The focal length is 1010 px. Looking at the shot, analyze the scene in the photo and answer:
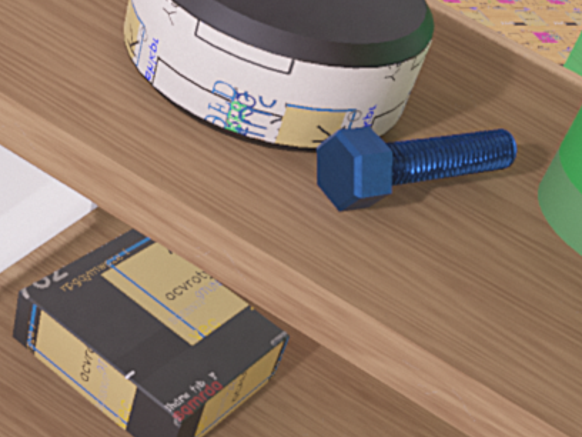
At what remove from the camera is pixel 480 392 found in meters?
0.227

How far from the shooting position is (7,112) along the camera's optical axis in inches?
10.34

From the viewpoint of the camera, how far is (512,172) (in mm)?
301

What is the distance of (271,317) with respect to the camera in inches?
18.69

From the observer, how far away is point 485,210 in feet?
0.921

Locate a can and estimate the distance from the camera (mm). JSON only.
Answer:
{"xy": [276, 30], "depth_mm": 253}

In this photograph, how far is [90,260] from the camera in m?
0.430

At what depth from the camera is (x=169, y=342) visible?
40.6cm

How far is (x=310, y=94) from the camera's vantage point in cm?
26.0

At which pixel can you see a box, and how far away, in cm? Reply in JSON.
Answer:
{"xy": [149, 340], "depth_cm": 40.4}

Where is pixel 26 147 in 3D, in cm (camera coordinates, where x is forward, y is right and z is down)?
(26.5, -6.9, -1.8)

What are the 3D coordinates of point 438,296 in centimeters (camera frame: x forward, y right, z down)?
(24.6, 3.6, 1.9)

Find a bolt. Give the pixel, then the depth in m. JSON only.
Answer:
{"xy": [380, 166], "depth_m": 0.254}
